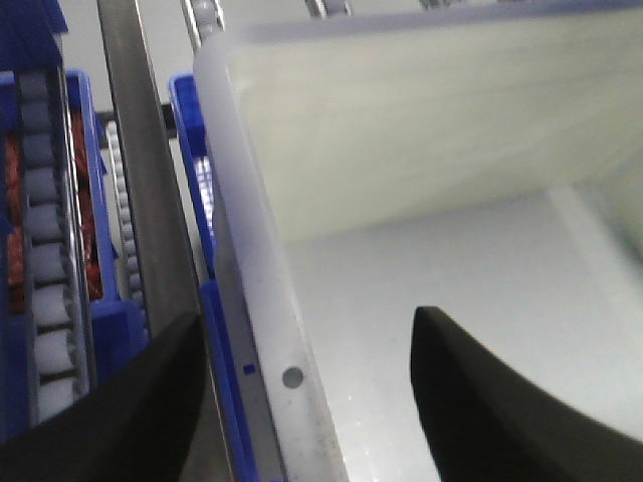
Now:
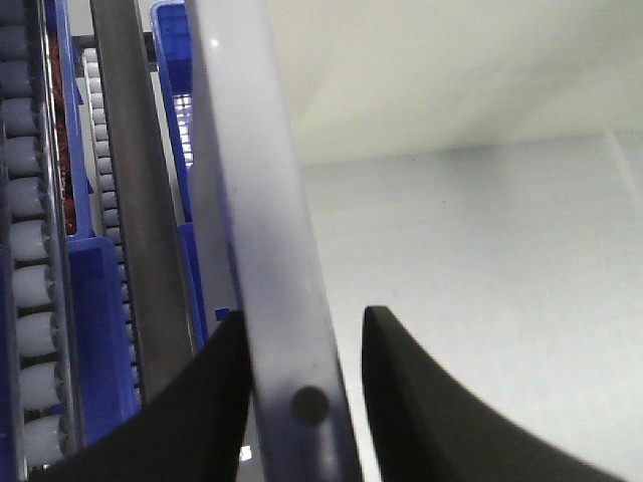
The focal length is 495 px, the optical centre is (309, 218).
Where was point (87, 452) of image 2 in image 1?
on the gripper
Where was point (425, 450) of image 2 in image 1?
on the gripper
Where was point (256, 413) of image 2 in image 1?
on the gripper
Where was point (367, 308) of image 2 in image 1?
on the gripper
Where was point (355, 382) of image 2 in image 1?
[378, 433]
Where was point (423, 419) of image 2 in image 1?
on the gripper
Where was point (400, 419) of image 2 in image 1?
on the gripper
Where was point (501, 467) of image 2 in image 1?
on the gripper
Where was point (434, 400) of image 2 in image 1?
on the gripper
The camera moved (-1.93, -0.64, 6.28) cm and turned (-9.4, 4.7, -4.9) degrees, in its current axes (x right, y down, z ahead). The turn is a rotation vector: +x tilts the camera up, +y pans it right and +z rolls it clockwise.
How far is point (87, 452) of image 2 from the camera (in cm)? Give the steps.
Same point in image 1: it moves with the camera, so can't triangulate
Estimated depth ≈ 6.5 cm
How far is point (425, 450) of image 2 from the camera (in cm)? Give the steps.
Same point in image 1: it moves with the camera, so can't triangulate
Estimated depth ≈ 6.6 cm
